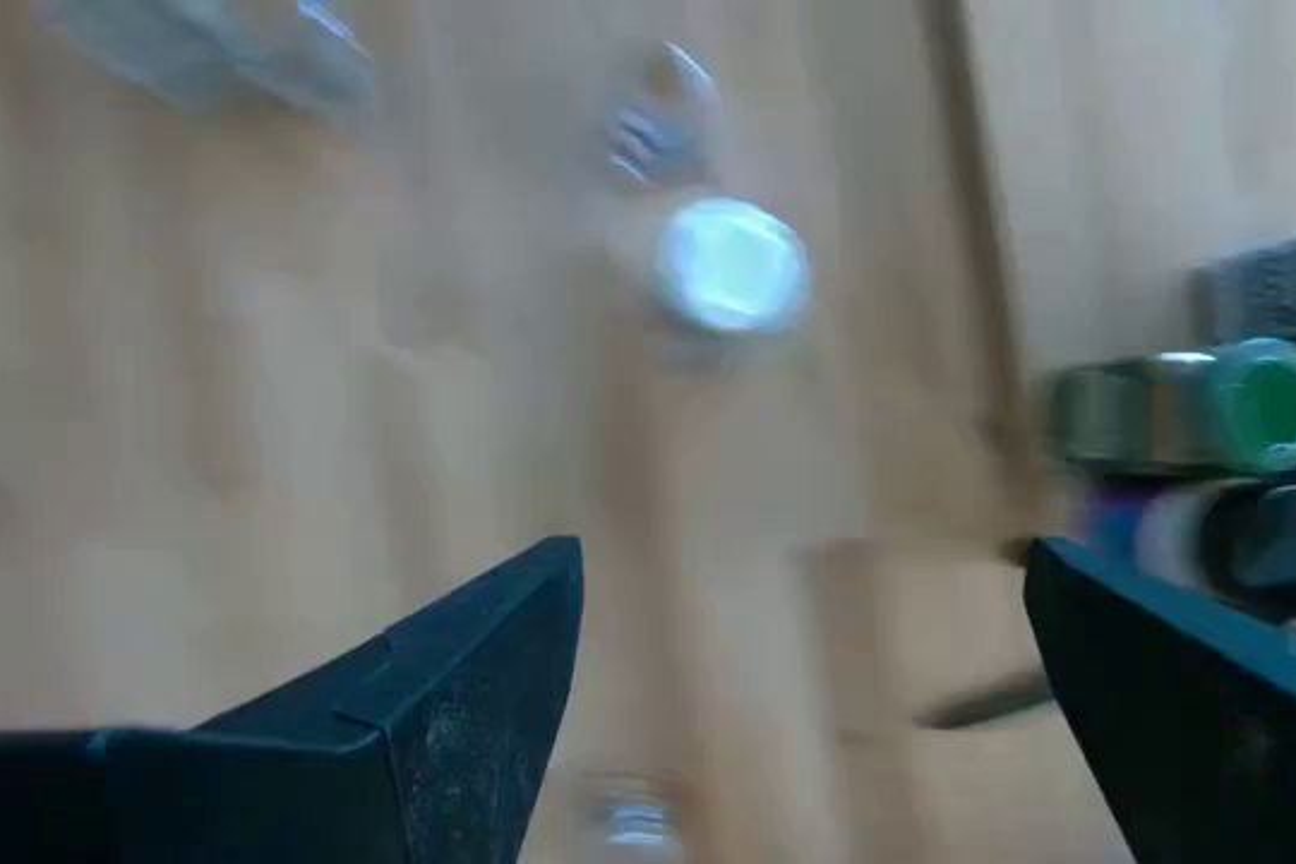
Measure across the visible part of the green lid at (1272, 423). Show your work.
Physical span ≈ 4.4 cm
Endpoints: (1272, 339), (1272, 471)
Span in the image = 471 − 339 = 132 px
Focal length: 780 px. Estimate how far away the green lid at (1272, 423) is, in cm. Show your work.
Depth = focal length × physical span / span in the image = 780 × 4.4 / 132 = 26.0 cm
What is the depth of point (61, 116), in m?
0.329
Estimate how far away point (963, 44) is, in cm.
35.7
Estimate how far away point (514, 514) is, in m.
0.359
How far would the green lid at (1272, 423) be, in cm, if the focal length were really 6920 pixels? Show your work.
Depth = focal length × physical span / span in the image = 6920 × 4.4 / 132 = 230.7 cm
